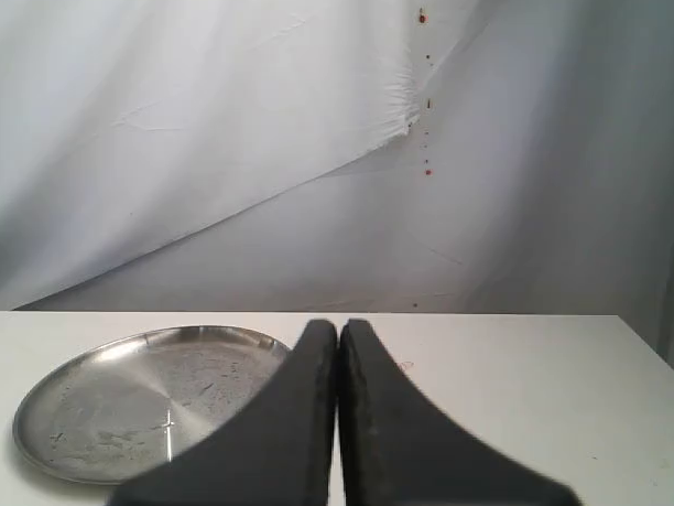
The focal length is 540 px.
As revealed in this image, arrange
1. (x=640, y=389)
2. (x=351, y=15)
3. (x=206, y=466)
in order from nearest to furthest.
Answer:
(x=206, y=466)
(x=640, y=389)
(x=351, y=15)

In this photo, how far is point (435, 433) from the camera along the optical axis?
0.244 feet

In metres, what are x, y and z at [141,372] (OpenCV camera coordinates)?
(-0.208, 0.126, 0.583)

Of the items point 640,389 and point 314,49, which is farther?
point 314,49

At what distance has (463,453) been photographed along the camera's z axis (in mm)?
69

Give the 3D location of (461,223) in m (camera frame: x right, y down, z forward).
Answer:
(0.199, -0.048, 0.866)

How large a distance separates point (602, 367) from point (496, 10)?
47.6cm

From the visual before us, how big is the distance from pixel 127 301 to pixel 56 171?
237 millimetres

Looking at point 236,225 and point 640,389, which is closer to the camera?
point 640,389

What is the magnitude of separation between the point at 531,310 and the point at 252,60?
60.3 cm

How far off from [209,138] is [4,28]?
300 millimetres

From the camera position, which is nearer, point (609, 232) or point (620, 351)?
point (620, 351)

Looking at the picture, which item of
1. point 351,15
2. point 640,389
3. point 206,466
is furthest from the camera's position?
point 351,15

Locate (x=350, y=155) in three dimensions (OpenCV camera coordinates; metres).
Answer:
(0.021, -0.146, 0.812)

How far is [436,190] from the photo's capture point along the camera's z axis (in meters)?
0.842

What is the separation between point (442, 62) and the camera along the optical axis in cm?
76.1

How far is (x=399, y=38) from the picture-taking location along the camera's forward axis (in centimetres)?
74.3

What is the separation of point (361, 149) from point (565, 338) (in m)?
0.379

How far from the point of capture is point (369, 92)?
0.773m

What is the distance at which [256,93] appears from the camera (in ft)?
2.517

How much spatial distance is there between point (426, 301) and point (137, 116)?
1.774ft

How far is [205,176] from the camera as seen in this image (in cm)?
81.7

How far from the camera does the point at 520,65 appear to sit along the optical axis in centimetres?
76.4
